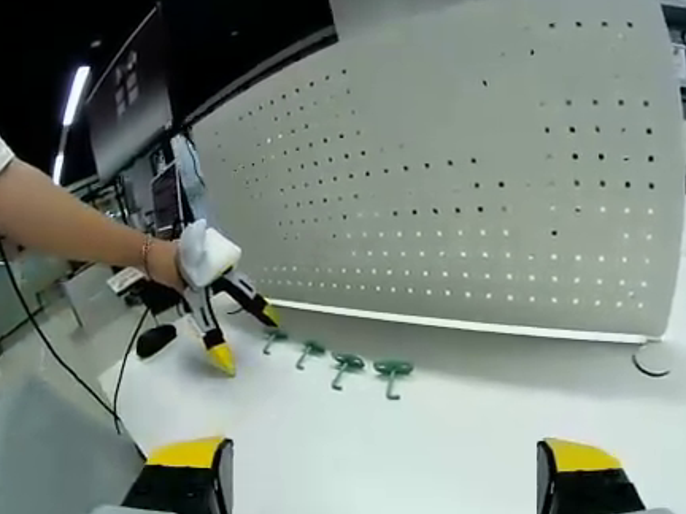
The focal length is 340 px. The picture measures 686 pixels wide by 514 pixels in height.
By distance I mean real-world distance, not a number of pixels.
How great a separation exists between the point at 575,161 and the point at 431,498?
1.043ft

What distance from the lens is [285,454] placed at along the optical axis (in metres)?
0.279

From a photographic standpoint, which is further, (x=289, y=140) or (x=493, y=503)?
(x=289, y=140)

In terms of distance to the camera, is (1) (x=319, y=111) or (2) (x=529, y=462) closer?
(2) (x=529, y=462)

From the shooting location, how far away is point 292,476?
0.822ft

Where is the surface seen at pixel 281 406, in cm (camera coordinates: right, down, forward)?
(-7.2, 16.8, 34.9)

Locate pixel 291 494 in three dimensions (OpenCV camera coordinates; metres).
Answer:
(-0.050, 0.200, 0.232)

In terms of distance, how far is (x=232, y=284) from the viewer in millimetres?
475

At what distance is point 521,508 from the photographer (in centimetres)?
16.2

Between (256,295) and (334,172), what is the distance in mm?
217

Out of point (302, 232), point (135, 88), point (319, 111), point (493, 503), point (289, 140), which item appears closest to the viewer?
point (493, 503)

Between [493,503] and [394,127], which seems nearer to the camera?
[493,503]

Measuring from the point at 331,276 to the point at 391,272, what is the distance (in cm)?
10.8

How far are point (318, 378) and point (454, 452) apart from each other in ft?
0.639

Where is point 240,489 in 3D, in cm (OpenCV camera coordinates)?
(-10.1, 21.0, 24.5)

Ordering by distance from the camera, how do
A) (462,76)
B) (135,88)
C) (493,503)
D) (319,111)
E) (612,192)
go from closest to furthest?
1. (493,503)
2. (612,192)
3. (462,76)
4. (319,111)
5. (135,88)

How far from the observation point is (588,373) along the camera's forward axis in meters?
0.256

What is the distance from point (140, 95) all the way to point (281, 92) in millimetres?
570

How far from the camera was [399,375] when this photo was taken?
0.351 m

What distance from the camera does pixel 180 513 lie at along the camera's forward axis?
0.192 feet

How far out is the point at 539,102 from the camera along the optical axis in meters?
0.248

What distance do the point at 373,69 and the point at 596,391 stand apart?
1.330 ft

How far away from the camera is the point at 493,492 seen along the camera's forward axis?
18.4 cm
